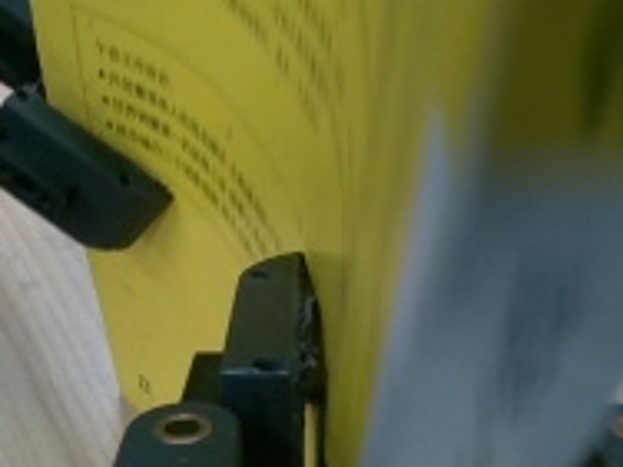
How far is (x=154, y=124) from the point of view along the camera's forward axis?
153 mm

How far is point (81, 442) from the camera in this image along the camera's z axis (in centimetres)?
24.3

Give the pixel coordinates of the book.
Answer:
(273, 54)

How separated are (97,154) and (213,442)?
0.343 feet

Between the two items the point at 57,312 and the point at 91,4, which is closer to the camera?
the point at 91,4

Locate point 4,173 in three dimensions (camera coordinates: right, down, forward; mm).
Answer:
(-66, -13, 155)

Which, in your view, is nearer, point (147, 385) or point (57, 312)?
point (147, 385)

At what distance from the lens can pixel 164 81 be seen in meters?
0.142

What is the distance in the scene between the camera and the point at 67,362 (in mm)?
263

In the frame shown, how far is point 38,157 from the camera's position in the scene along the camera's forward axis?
154 millimetres

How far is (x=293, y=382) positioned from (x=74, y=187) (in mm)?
101

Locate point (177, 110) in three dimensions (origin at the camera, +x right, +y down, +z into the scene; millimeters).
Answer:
(-27, -24, 145)

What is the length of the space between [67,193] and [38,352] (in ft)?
0.422

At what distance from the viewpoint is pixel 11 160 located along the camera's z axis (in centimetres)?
15.2

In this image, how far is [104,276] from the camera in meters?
0.216

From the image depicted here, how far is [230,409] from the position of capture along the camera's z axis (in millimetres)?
74
